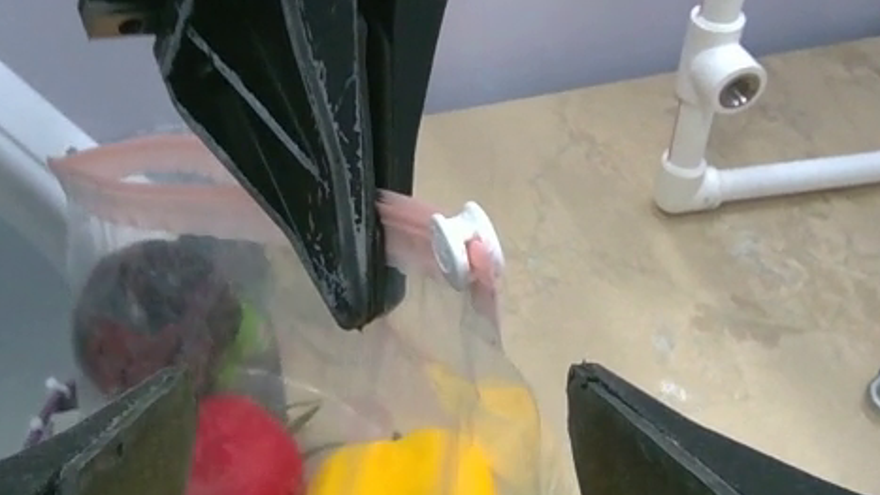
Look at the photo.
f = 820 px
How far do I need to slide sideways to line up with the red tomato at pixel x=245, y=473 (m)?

0.050 m left

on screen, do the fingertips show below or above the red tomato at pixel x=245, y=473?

above

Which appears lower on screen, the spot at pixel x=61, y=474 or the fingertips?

the spot at pixel x=61, y=474

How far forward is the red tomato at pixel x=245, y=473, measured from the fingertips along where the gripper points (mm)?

about 55 mm

